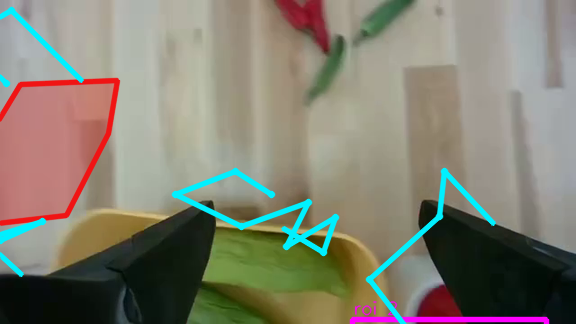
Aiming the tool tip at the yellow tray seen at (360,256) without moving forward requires 3.6 centimeters to the right and 6.7 centimeters down.
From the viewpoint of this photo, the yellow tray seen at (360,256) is 19.2 centimeters away.
